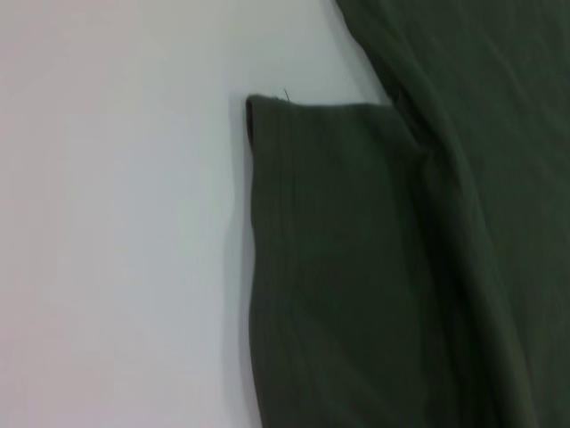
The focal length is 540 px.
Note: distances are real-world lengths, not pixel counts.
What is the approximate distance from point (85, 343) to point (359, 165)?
14.2 cm

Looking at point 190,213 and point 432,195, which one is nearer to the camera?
point 190,213

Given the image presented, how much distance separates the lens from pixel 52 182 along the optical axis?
7.45 inches

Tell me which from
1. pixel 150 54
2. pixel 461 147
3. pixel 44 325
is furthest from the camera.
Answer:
pixel 461 147

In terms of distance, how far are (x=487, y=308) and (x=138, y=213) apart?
5.76 inches

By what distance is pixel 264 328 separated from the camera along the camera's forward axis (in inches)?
7.83

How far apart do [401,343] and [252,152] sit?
0.328ft

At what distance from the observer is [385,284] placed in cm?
23.1

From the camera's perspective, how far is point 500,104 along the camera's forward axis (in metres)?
0.321

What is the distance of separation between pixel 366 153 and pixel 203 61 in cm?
8.6

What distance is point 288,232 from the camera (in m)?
0.220

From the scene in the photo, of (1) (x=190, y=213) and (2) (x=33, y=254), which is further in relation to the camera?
(1) (x=190, y=213)

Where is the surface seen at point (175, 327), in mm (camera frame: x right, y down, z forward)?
(-35, 38, 187)

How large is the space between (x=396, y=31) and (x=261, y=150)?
0.124 meters

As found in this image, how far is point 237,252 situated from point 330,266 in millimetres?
40

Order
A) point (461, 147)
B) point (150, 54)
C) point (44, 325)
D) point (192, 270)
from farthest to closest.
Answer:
point (461, 147) → point (150, 54) → point (192, 270) → point (44, 325)

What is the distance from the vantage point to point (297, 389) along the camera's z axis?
0.194 m

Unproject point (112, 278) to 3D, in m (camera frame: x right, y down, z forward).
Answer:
(-0.056, 0.021, 0.184)

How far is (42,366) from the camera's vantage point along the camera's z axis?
16.5 cm

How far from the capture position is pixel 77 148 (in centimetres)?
19.8

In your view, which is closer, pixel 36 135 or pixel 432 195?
pixel 36 135

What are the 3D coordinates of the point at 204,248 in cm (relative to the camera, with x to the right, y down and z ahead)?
(-2.8, 1.2, 20.3)

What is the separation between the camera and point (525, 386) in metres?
0.224
